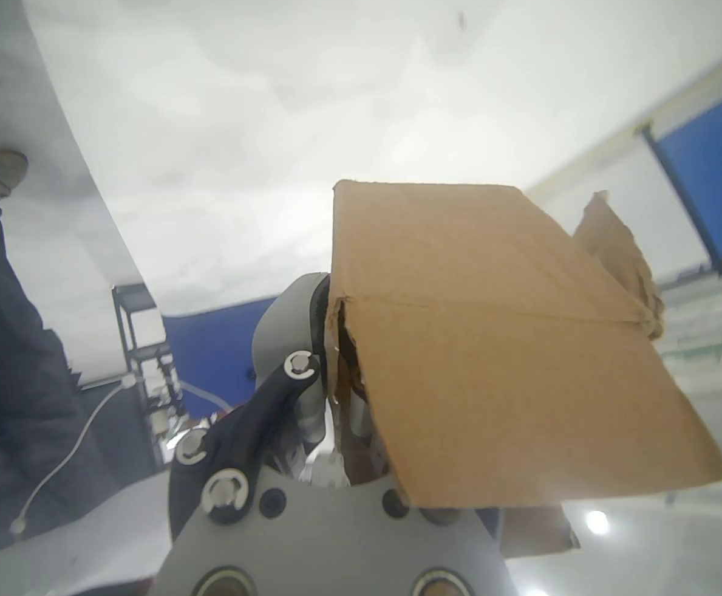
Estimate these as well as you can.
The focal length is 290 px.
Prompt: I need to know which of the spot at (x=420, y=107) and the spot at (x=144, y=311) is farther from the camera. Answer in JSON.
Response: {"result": "spot at (x=144, y=311)"}

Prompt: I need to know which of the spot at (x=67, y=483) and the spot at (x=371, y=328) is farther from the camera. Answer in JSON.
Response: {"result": "spot at (x=67, y=483)"}

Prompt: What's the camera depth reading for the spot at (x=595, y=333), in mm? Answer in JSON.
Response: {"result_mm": 82}

